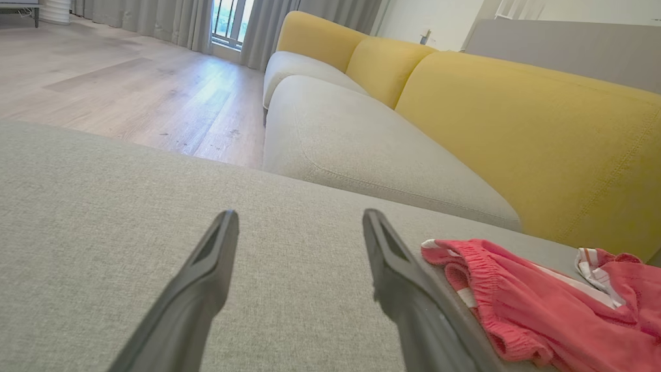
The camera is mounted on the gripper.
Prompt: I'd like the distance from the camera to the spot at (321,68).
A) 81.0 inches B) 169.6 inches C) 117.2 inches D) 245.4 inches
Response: A

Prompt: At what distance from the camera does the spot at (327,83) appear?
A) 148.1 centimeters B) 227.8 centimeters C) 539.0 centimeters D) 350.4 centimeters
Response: A

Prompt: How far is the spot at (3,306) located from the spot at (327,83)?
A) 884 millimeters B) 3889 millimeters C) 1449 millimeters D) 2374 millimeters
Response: C

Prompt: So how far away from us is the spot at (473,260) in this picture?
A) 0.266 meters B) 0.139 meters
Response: A

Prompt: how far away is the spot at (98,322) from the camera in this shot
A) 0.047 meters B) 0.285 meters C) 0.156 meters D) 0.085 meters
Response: C

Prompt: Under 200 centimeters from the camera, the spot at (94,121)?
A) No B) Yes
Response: B

